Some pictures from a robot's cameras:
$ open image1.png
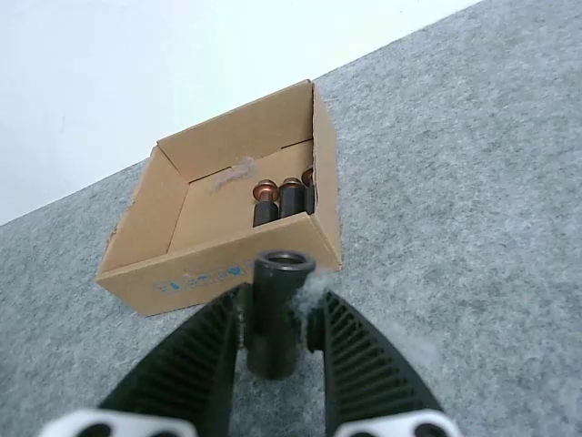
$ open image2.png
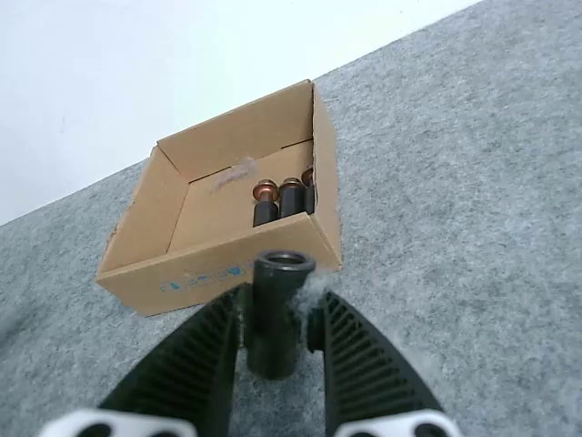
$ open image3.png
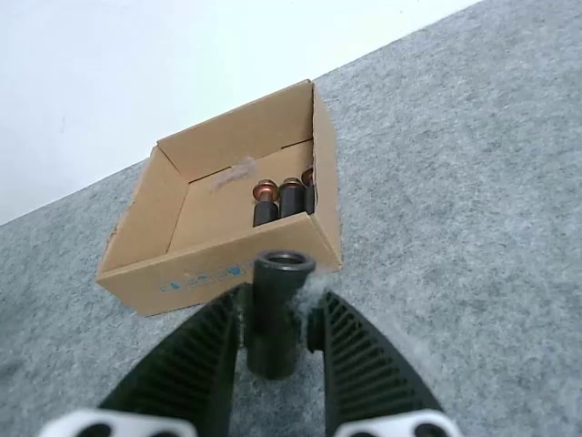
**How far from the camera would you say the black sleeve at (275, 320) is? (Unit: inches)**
4.9

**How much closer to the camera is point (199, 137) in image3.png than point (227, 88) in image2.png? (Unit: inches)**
3.2

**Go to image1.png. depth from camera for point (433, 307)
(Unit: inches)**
7.8

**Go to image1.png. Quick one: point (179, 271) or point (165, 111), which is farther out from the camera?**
point (165, 111)

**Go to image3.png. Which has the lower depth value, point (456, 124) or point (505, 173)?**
point (505, 173)

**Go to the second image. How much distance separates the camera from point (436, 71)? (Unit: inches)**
13.0

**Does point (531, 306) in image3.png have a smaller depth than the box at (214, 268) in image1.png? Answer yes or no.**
yes

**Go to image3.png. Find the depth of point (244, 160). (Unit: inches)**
14.4

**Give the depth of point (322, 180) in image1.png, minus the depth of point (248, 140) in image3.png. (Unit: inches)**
-4.3

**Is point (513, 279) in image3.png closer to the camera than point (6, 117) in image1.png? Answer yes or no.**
yes

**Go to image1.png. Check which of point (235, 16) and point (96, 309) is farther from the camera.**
point (235, 16)

